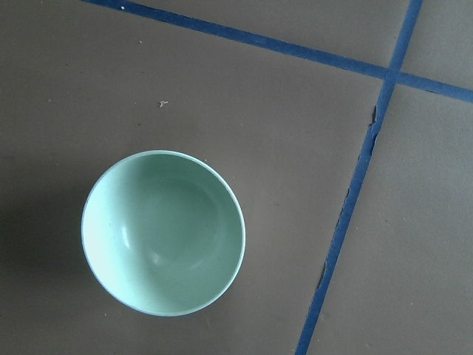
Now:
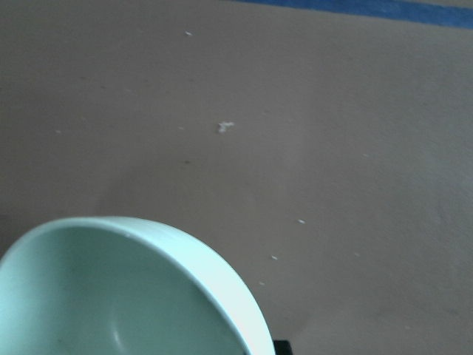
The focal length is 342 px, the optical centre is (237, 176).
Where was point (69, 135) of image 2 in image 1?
[58, 103]
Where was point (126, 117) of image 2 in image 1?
[98, 93]
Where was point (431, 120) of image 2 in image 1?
[277, 107]
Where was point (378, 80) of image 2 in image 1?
[251, 82]
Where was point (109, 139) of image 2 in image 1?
[87, 107]
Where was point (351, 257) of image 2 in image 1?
[233, 180]
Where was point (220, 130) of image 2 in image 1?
[160, 106]
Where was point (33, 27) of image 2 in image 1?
[25, 23]
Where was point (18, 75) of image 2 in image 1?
[15, 57]
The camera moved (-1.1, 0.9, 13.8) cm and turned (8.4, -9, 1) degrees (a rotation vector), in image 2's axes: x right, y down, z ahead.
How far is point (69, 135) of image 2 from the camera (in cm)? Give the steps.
Same point in image 1: (58, 103)
Lens distortion: small
Corrected for the turn = (58, 103) rotated by (-8.4, 9, -1) degrees = (124, 160)
Disparity in x = 124 - 69 = 55 px
Pixels from centre = 124 - 237 = -113 px
Depth = (focal length · move right - pixels from centre · move ahead) / disparity = (342 · (-1.1) - (-113) · 13.8) / 55 = (-376.2 - (-1559.4)) / 55 = 1183.2 / 55 = 21.5 cm
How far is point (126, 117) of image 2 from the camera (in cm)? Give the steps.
Same point in image 1: (98, 93)
Lens distortion: small
Corrected for the turn = (98, 93) rotated by (-8.4, 9, -1) degrees = (159, 149)
Disparity in x = 159 - 126 = 33 px
Pixels from centre = 159 - 237 = -78 px
Depth = (focal length · move right - pixels from centre · move ahead) / disparity = (342 · (-1.1) - (-78) · 13.8) / 33 = (-376.2 - (-1076.4)) / 33 = 700.2 / 33 = 21.2 cm
